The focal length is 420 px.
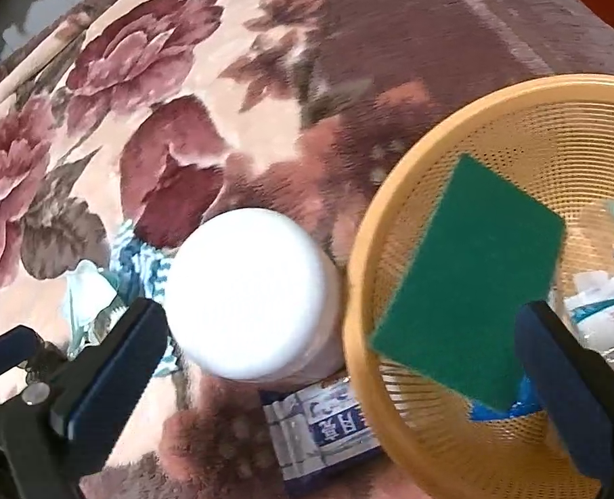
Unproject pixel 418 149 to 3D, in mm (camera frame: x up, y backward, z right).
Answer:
(66, -263, 74)

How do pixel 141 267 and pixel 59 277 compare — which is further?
pixel 59 277

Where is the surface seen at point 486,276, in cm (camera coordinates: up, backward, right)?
(-1.9, -24.2, 11.1)

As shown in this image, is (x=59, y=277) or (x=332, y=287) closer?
(x=332, y=287)

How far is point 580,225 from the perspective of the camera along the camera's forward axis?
0.27m

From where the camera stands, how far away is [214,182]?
0.45 meters

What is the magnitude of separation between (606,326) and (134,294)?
416mm

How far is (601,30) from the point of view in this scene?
35.3cm

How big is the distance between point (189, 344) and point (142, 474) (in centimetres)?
22.4

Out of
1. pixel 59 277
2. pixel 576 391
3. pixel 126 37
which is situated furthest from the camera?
pixel 126 37

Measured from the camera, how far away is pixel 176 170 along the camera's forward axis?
1.605 feet

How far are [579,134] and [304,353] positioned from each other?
0.24 metres

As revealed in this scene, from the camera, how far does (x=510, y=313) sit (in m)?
0.24

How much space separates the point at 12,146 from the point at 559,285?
106.7cm

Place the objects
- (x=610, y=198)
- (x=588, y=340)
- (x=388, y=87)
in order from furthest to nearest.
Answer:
(x=388, y=87)
(x=610, y=198)
(x=588, y=340)

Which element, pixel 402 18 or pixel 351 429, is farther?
pixel 402 18

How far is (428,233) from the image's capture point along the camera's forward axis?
0.25m

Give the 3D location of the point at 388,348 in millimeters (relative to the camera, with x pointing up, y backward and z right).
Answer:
(-56, -226, 45)

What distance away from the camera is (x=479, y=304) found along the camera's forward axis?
23.7 cm

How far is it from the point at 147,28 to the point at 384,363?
78.6 centimetres

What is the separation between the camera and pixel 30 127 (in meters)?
0.78

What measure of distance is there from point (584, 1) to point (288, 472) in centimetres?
154.5

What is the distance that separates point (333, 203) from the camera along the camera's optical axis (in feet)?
1.23
